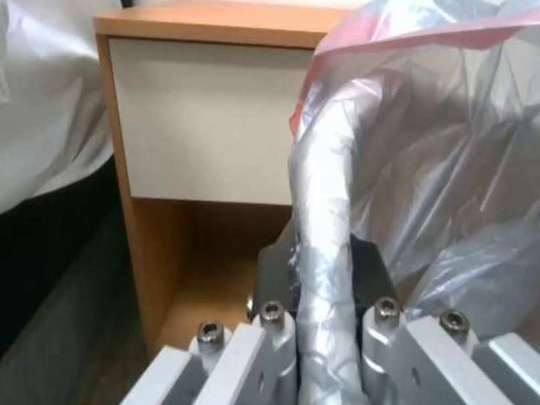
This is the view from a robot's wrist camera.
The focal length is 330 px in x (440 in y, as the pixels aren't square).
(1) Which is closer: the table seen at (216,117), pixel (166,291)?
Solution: The table seen at (216,117), I think.
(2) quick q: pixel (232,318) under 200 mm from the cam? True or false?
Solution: False
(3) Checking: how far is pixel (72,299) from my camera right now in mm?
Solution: Pixel (72,299) sits about 531 mm away.
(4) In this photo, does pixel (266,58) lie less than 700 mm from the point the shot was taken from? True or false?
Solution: True
